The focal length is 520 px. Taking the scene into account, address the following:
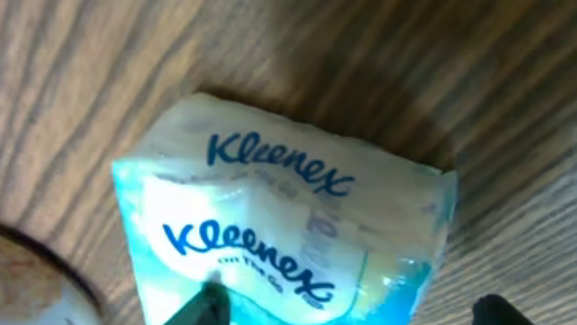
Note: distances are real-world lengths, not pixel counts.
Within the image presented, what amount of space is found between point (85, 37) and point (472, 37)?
0.072 meters

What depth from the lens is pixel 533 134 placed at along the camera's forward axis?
78mm

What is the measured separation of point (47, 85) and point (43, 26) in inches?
0.63

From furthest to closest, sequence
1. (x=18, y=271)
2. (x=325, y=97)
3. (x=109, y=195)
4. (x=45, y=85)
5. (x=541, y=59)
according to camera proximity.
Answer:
(x=18, y=271) > (x=109, y=195) > (x=45, y=85) > (x=325, y=97) > (x=541, y=59)

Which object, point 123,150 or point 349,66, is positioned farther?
point 123,150

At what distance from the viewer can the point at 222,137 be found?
89 mm

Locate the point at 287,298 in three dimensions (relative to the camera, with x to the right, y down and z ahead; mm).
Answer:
(0, 22, 87)

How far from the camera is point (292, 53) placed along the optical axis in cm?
8.6

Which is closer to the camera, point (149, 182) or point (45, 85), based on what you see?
point (149, 182)

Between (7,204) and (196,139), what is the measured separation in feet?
0.327

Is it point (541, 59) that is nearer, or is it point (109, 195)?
point (541, 59)

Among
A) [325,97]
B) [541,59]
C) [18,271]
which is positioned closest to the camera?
[541,59]

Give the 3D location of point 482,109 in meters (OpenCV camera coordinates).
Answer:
(0.031, -0.008, 0.079)

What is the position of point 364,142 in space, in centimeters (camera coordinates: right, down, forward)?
(1.4, -0.4, 9.2)

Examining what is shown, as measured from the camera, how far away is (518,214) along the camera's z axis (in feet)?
0.297

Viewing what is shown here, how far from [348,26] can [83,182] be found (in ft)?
0.290

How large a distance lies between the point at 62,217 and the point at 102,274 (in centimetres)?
2.5

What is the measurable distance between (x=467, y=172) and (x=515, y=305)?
0.039m

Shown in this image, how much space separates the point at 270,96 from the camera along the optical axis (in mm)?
95

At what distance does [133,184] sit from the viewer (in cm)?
9.2

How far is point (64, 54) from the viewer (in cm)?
10.9

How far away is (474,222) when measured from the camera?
0.315 ft

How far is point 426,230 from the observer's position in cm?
7.7
